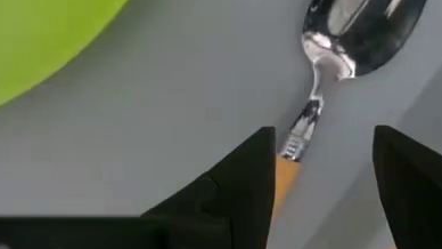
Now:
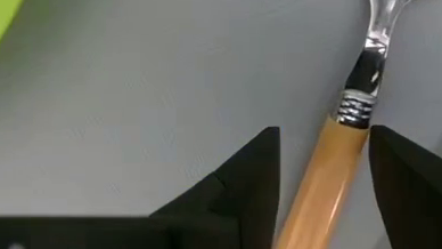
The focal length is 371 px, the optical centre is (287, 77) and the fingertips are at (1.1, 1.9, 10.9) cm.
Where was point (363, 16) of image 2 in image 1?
[308, 85]
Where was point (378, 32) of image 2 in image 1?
[317, 96]
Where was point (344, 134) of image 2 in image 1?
[286, 165]
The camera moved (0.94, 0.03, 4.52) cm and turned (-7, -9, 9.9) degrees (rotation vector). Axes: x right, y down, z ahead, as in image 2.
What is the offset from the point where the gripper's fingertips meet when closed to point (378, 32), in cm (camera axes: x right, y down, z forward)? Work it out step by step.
Same point in image 1: (317, 96)
Lens distortion: small
Corrected for the turn = (317, 96) rotated by (7, 9, -9.9) degrees = (376, 40)
Disparity in y = 40 - 32 = 8 px, too small to triangulate
Depth by eye ≈ 10.7 cm
Right of the camera = (x - centre x) · depth / focal length = (378 - 287) · 10.7 / 371 = 2.6 cm
Down from the camera = (y - centre y) · depth / focal length = (32 - 77) · 10.7 / 371 = -1.3 cm
From the fingertips = (right, down, depth) - fingertips = (2.6, -1.3, 10.7) - (1.1, 1.9, 10.9) = (1.5, -3.2, -0.2) cm
Would closing now pinch that exact spot? no
